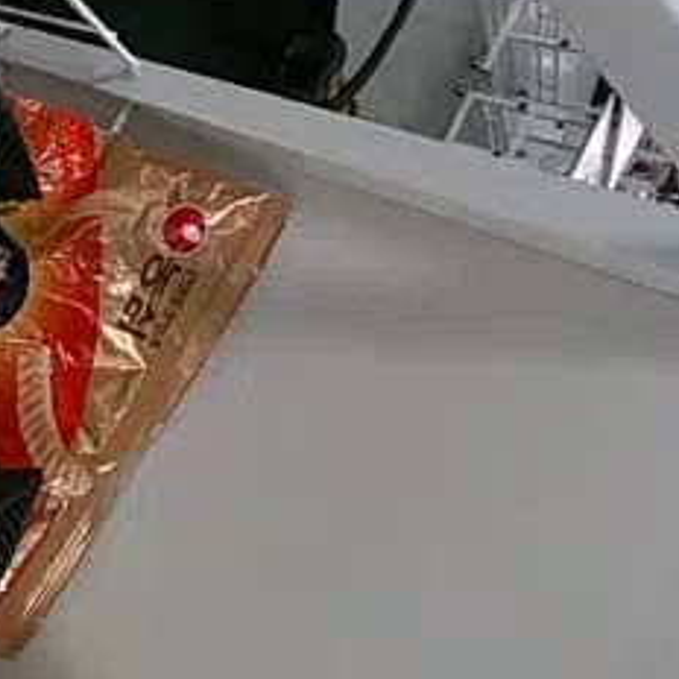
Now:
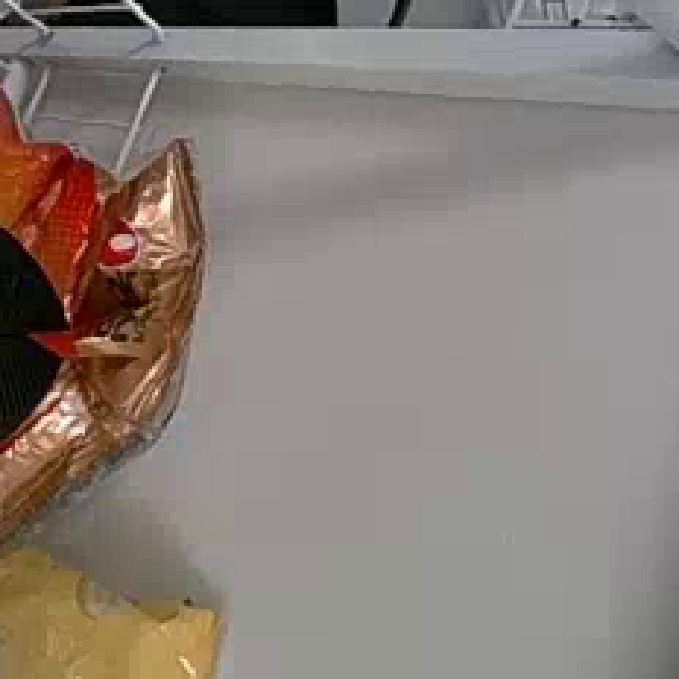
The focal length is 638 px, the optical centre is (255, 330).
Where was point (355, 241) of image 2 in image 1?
[332, 370]
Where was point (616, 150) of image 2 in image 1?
[650, 340]
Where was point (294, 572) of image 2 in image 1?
out of view
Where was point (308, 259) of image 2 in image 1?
[275, 377]
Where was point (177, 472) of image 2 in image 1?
[89, 594]
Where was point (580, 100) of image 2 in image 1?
[620, 273]
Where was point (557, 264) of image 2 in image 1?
[562, 460]
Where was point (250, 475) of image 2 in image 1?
[173, 619]
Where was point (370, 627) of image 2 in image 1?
out of view
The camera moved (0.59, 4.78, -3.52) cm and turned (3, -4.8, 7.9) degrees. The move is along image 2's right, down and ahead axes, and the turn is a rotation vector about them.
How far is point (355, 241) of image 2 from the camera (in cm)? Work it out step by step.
Same point in image 1: (332, 370)
Lens distortion: small
Without the rotation = (332, 370) rotated by (-3, 4.8, -7.9) degrees = (394, 389)
Shift in y = 389 − 241 = 148 px
Pixels from centre = 389 − 330 = 59 px
Depth = (focal length × move down − pixels from centre × move ahead) ÷ shift = (638 × 4.78 − 59 × (-3.52)) ÷ 148 = (3049.64 − (-207.68)) ÷ 148 = 3257.32 ÷ 148 = 22.0 cm
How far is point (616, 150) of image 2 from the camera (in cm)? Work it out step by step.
Same point in image 1: (650, 340)
Lens distortion: small
Without the rotation = (650, 340) rotated by (-3, 4.8, -7.9) degrees = (728, 313)
Shift in y = 313 − 150 = 163 px
Pixels from centre = 313 − 330 = -17 px
Depth = (focal length × move down − pixels from centre × move ahead) ÷ shift = (638 × 4.78 − (-17) × (-3.52)) ÷ 163 = (3049.64 − 59.84) ÷ 163 = 2989.8 ÷ 163 = 18.3 cm
